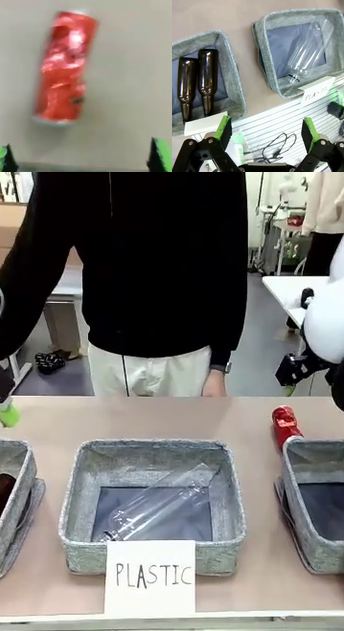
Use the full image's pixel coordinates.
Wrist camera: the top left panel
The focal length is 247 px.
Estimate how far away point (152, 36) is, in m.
0.327
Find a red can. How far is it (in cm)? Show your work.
Location: (65, 67)
Endpoints: (54, 126), (75, 10)
Apparent size = √((75 - 54)² + (126 - 10)²) = 118 px
Actual size ≈ 13.1 cm
Distance from the camera = focal length × actual size / apparent size = 247 × 13.1 / 118 = 27.4 cm
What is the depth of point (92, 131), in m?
0.324
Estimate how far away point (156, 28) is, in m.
0.327
